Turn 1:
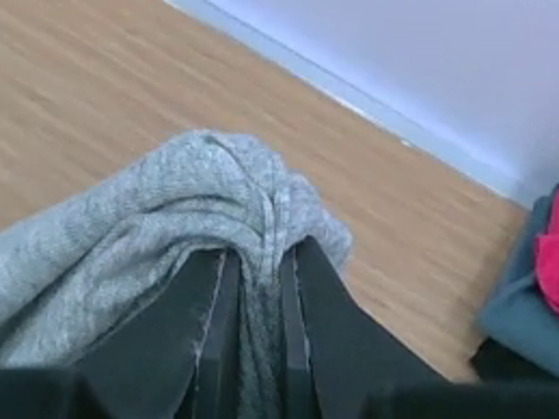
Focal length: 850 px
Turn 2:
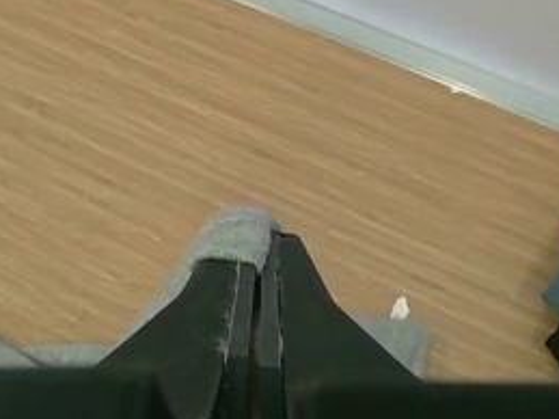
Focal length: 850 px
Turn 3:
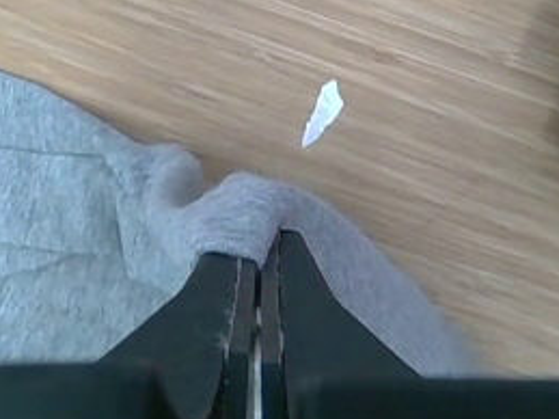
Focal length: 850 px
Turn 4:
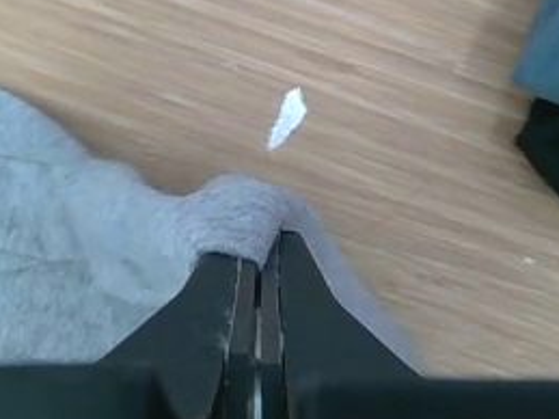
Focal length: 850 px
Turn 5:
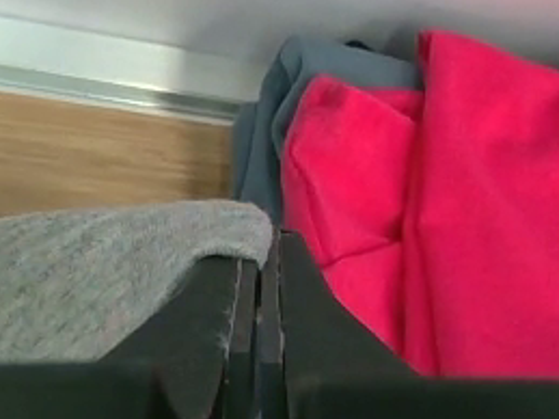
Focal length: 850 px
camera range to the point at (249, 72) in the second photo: 25.8 in
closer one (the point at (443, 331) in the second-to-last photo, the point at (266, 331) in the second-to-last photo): The point at (266, 331) in the second-to-last photo
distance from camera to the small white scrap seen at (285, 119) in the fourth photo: 14.2 in
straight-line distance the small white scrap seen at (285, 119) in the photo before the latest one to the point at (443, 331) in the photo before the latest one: 4.3 in
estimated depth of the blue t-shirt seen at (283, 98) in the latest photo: 11.5 in
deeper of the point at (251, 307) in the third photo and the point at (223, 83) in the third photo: The point at (223, 83) in the third photo
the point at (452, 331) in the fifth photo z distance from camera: 9.7 in
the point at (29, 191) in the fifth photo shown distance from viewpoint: 12.3 in
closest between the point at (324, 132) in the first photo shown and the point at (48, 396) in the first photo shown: The point at (48, 396) in the first photo shown
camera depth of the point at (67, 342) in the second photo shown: 21.8 in
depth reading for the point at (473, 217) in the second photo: 23.5 in
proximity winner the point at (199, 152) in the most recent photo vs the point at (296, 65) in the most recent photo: The point at (296, 65) in the most recent photo
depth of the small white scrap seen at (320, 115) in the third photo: 13.2 in
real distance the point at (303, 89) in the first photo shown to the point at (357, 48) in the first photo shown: 2.4 in
